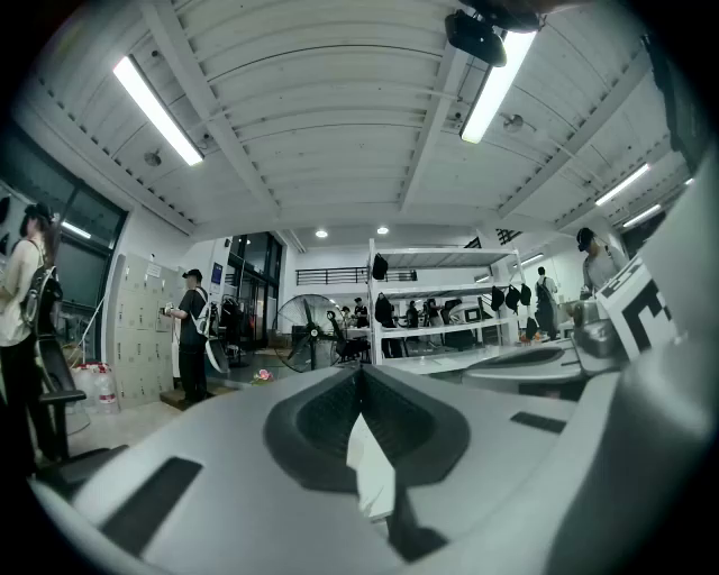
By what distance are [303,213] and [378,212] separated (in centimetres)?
112.6

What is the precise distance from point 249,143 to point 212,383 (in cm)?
315.3

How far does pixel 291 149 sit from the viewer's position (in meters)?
1.471

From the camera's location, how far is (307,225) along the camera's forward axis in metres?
2.544

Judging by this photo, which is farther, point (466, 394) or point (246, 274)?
point (246, 274)

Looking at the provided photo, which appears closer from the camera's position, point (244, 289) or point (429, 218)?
point (429, 218)

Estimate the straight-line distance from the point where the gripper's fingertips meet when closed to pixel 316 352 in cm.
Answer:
170.9

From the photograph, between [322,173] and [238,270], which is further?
[238,270]

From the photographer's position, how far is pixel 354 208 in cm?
243.6

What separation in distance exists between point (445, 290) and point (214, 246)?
4.401 metres

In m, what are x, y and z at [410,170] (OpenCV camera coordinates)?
(0.623, -1.361, 1.777)

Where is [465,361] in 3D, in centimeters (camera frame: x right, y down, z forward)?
(113.3, 83.2, 153.4)

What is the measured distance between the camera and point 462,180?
76.64 inches

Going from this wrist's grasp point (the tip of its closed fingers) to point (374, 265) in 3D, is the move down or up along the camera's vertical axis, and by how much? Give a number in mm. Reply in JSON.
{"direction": "up", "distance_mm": 224}

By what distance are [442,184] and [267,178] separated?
2344mm

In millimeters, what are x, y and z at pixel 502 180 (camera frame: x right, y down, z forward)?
(2107, -1508, 1809)

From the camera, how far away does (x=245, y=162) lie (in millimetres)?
1418

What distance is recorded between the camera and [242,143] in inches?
48.97

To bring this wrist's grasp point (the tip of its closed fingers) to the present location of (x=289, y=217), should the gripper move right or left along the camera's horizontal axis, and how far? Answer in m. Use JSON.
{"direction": "left", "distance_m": 1.073}

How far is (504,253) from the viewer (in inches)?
68.87

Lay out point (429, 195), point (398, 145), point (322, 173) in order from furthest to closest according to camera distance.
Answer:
point (429, 195) → point (322, 173) → point (398, 145)

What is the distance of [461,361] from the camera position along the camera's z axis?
1.554 meters

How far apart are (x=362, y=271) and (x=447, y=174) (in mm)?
6269

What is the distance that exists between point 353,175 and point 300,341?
202.0 centimetres

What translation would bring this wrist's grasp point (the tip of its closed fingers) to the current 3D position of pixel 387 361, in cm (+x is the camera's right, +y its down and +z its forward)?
(32.3, 86.8, 176.6)

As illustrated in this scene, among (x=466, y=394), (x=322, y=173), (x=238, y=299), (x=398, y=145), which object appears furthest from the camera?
(x=238, y=299)

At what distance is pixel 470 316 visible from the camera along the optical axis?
68.27 inches
